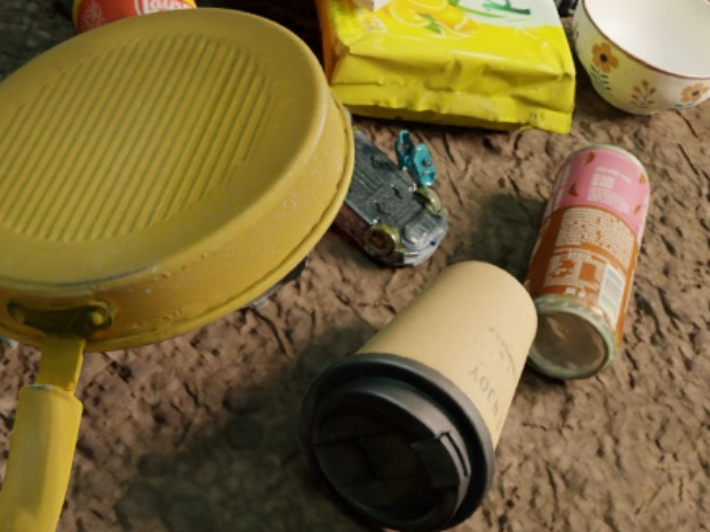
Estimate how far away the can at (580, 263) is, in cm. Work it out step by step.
Endpoints: (608, 145), (559, 379)
Real size ≈ 13.3 cm
Apparent size = √((608 − 559)² + (379 − 145)²) = 239 px
Focal length ≈ 1440 px
Depth = focal length × real size / apparent size = 1440 × 13.3 / 239 = 80.1 cm
